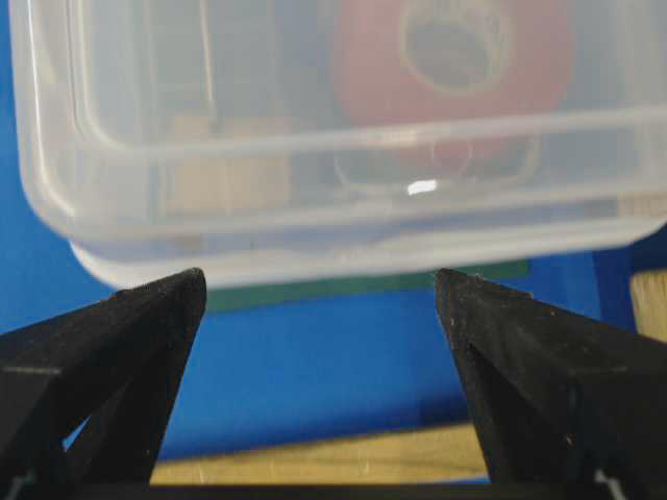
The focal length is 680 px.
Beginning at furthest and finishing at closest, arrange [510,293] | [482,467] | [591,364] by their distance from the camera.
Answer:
[482,467]
[510,293]
[591,364]

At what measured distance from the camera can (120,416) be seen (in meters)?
0.124

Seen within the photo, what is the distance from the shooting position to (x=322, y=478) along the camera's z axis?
25.5cm

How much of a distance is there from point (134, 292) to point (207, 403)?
0.483ft

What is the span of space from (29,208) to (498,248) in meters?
0.185

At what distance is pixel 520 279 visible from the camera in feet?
0.939

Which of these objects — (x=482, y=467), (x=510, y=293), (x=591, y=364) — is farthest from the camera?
(x=482, y=467)

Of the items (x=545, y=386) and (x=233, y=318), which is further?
(x=233, y=318)

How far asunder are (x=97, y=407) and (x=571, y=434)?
6.6 cm

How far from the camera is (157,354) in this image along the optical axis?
13.0 cm

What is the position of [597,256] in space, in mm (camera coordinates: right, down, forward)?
(115, -1, 290)

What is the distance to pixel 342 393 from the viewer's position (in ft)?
0.900

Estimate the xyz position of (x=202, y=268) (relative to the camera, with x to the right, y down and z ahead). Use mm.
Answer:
(-38, 3, 203)

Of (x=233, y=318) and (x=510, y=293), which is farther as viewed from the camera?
(x=233, y=318)

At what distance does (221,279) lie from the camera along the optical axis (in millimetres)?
203

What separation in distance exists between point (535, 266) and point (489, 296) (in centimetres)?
17.3

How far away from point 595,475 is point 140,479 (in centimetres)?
7.6

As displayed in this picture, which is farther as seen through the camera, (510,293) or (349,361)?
(349,361)

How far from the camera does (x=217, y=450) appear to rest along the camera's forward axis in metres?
0.267

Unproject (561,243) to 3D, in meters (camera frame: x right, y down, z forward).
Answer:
(0.076, -0.005, 0.222)

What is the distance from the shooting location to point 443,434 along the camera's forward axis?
0.261 m

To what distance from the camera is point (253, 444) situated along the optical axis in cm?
26.8

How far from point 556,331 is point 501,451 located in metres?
0.026
